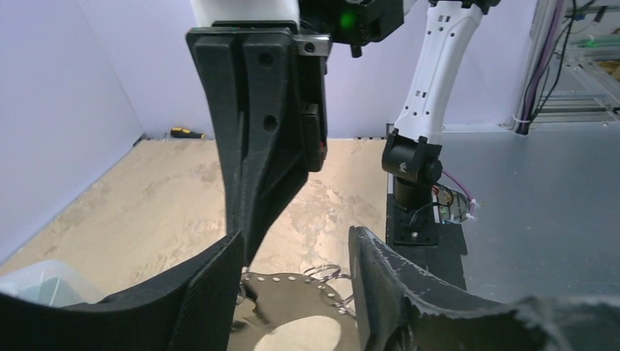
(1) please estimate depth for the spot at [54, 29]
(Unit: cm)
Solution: 73.7 cm
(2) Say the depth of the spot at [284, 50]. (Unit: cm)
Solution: 16.1 cm
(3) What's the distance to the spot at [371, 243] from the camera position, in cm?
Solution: 12.5 cm
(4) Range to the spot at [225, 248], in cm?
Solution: 11.7 cm
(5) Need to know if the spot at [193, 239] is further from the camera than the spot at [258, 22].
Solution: yep
